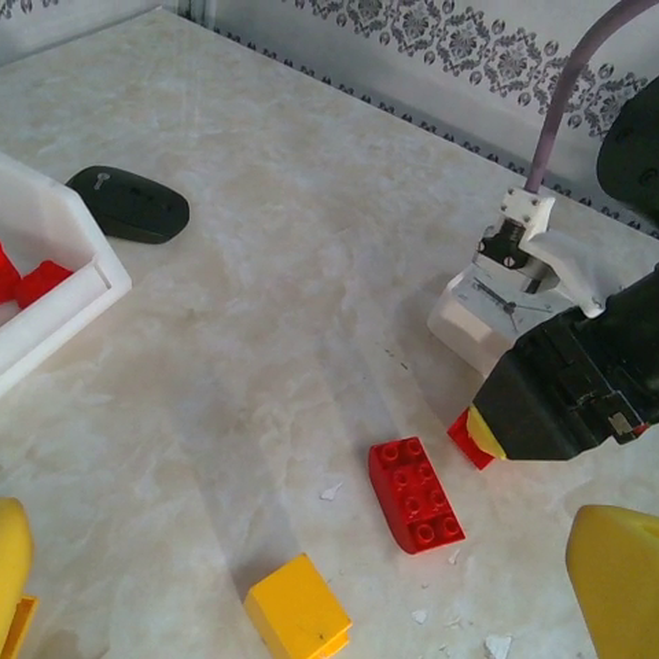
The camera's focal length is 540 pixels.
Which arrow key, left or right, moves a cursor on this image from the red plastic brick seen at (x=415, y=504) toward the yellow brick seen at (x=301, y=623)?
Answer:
Left.
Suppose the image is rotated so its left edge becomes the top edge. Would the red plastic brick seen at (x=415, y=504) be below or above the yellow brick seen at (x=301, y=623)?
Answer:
Below.
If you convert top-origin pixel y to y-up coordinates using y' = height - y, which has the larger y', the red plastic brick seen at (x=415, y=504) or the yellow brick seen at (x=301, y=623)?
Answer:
The red plastic brick.
